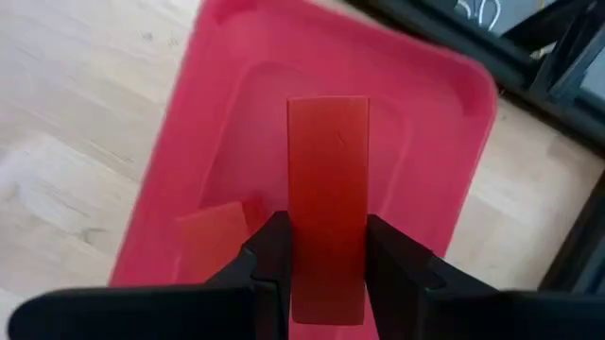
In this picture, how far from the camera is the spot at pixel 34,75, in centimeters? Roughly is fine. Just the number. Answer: 18
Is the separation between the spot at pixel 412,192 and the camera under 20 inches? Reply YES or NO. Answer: YES
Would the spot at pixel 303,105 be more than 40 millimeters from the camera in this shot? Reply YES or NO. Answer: YES
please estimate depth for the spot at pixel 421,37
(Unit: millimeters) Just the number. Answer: 183
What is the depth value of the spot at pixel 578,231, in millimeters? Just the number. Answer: 196
